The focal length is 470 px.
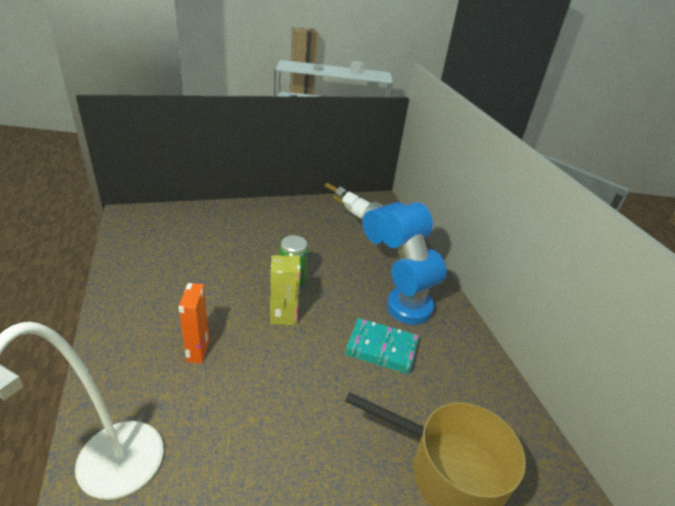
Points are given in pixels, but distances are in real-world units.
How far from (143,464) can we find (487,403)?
2.578 feet

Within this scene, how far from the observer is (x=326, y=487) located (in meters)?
0.941

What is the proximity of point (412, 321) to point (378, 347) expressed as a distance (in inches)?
6.30

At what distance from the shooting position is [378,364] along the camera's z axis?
1.206 metres

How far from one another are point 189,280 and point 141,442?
53.3cm

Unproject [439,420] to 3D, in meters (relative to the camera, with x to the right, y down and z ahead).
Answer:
(0.222, 0.363, 1.012)

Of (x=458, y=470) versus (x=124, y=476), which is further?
(x=458, y=470)

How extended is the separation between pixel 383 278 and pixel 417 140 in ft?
1.823

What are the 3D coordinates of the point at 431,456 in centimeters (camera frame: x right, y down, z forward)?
(20.4, 44.2, 101.2)

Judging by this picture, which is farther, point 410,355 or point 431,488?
point 410,355

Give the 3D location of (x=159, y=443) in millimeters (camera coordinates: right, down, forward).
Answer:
(-367, 393, 963)

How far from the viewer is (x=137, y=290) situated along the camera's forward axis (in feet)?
4.397

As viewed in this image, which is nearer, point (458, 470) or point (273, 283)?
point (458, 470)

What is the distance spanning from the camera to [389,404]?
1114 mm

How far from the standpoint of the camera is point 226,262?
58.27 inches

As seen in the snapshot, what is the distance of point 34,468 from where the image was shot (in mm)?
1607

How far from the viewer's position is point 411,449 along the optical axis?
1.025m

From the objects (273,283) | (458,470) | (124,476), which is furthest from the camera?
(273,283)

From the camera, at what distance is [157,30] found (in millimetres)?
1838

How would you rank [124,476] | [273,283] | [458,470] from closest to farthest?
[124,476]
[458,470]
[273,283]

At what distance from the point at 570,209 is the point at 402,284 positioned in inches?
18.26

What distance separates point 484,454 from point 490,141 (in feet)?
2.605

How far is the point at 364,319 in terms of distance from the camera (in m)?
1.294
